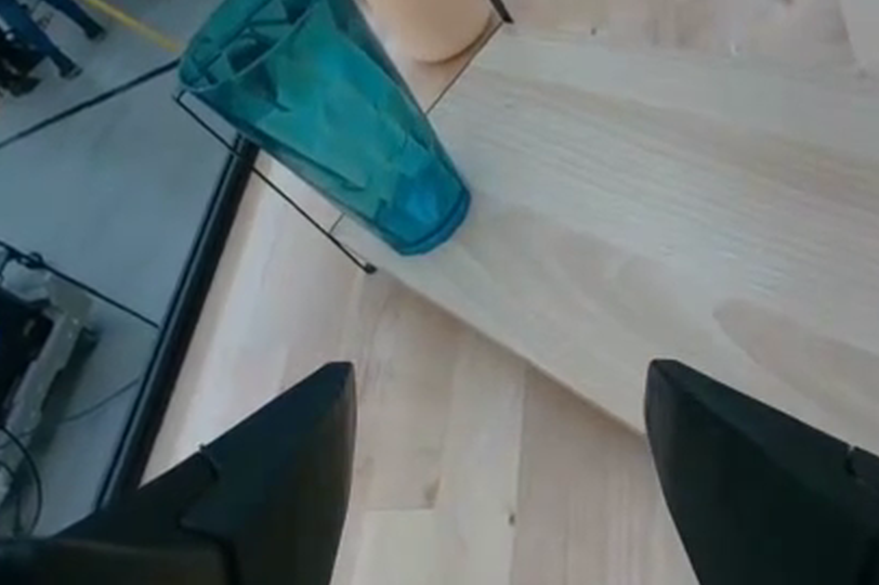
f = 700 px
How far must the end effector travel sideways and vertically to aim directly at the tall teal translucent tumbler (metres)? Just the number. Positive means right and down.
(-0.076, -0.036)
